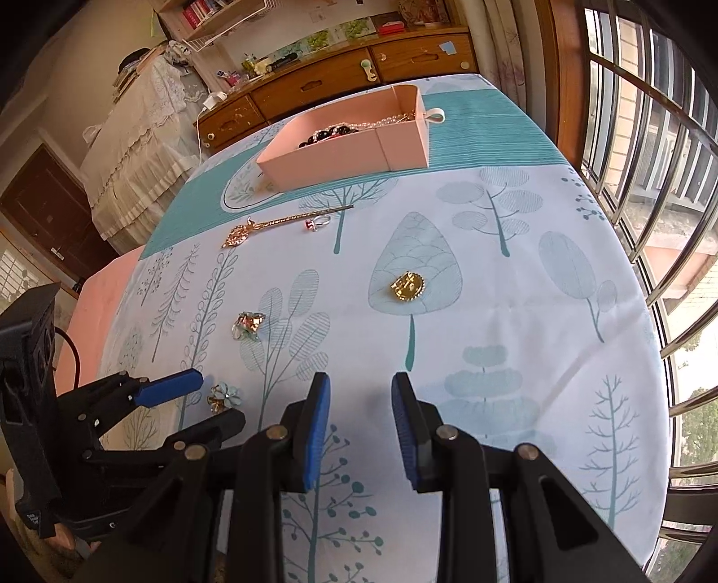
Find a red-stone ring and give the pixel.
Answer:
(317,222)

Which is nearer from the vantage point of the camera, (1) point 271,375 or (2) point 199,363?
(1) point 271,375

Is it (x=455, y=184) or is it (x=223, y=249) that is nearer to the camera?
(x=455, y=184)

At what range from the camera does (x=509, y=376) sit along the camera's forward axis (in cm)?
12.4

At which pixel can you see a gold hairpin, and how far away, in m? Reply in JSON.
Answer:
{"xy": [238, 235], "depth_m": 0.261}

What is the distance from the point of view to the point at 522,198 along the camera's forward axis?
171 millimetres

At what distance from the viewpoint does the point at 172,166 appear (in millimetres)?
980

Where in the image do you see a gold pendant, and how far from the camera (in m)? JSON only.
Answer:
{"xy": [407, 286], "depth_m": 0.165}

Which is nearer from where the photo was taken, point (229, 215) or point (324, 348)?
point (324, 348)

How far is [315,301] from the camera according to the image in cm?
18.9

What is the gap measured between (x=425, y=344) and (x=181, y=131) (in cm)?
148.4

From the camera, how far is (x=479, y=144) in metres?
0.217

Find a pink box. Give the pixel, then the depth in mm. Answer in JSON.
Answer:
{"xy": [350, 148], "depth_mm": 219}

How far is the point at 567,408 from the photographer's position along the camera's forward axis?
0.103 metres

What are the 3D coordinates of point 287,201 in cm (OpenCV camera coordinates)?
(-7.7, -11.4, 26.9)

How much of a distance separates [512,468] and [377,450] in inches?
3.17

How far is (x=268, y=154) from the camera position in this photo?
0.878ft

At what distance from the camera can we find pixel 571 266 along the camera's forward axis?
0.134 meters

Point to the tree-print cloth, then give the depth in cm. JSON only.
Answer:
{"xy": [494, 251], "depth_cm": 15.9}

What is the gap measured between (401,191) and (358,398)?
169 millimetres

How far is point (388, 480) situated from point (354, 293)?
0.116 meters

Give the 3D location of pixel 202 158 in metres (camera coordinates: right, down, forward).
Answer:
(-0.795, -0.761, 1.065)

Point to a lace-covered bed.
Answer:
(139, 135)
